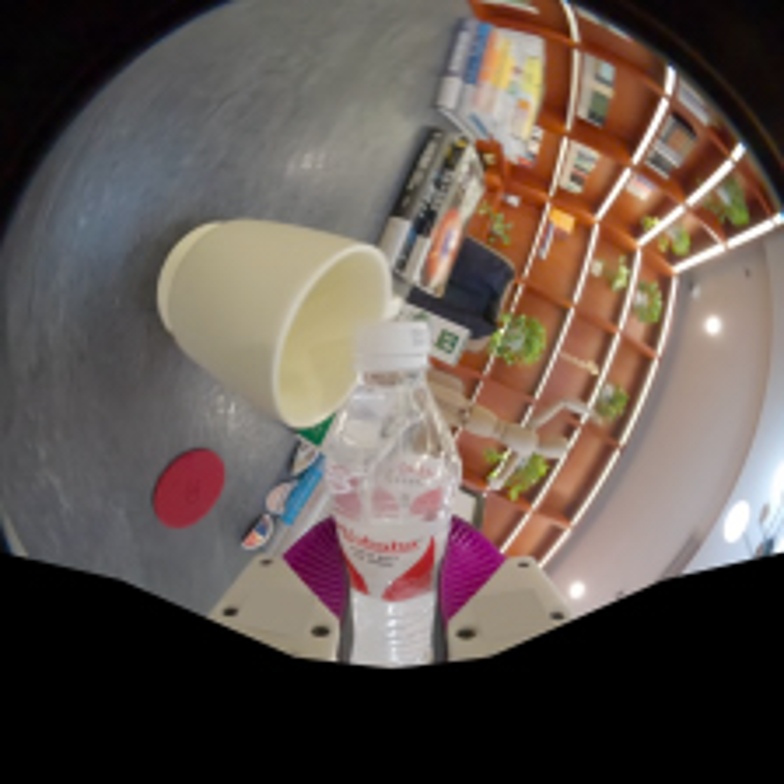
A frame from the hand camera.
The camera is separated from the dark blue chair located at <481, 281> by 0.925 m.
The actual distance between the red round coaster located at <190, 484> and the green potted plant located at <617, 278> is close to 2.622 m.
